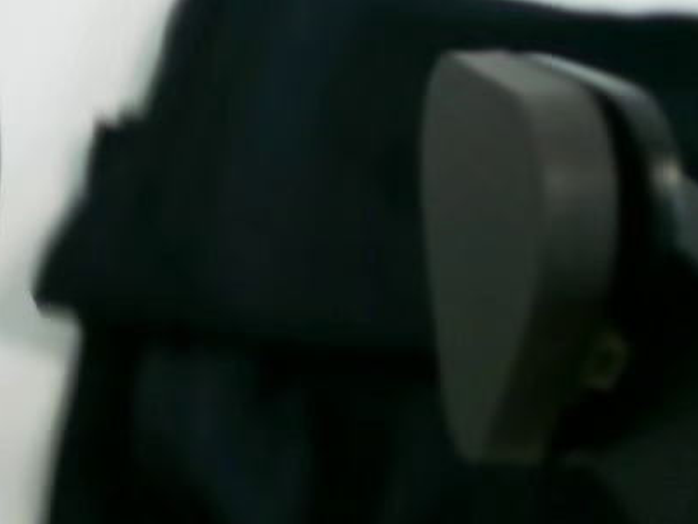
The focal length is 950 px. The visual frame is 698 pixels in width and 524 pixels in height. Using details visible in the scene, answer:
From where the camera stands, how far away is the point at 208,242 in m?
0.255

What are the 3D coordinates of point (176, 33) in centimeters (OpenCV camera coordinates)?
(-5.2, -6.8, 27.5)

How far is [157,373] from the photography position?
0.245 meters

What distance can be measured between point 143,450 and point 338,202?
81 mm

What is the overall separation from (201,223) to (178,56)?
0.175 ft

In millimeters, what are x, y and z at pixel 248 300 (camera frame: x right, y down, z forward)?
(-27, 10, 249)

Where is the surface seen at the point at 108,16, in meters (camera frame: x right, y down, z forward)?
(-0.075, -0.076, 0.282)

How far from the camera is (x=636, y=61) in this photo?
253 millimetres

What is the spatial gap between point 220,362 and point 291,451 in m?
0.029

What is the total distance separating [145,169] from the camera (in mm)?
263

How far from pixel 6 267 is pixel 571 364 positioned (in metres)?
0.209

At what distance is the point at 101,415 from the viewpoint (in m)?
0.244

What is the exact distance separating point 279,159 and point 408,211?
1.51 inches

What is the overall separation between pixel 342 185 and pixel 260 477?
0.078 metres

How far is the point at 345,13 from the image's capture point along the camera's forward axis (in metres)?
0.269

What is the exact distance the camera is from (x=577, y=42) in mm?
256

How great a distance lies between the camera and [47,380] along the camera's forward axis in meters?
0.250

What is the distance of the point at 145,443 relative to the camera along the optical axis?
240mm
